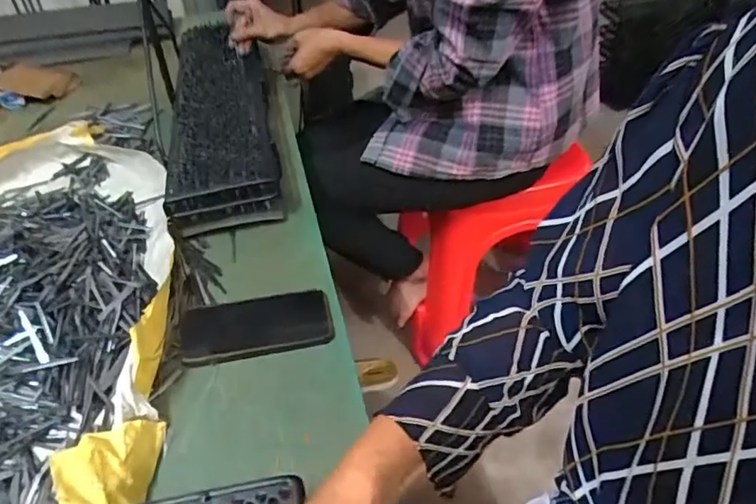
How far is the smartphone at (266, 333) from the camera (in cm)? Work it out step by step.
Opposite edges: (179, 340), (330, 314)
Real span parallel to the image plane: about 17.2 cm
Apparent span = sqrt((330 - 179)^2 + (340 - 314)^2) = 153 px
Focal length: about 540 px
Depth = focal length * real span / apparent span = 540 * 17.2 / 153 = 60.7 cm
